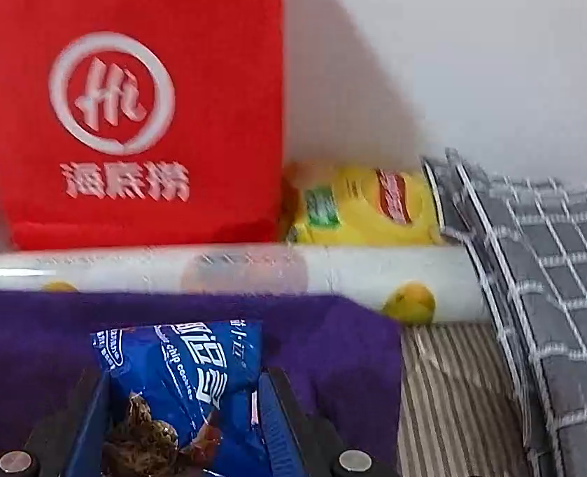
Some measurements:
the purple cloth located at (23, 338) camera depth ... 26 cm
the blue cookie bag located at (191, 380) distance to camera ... 11 cm
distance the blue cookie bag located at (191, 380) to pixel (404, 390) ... 20 cm
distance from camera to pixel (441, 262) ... 31 cm
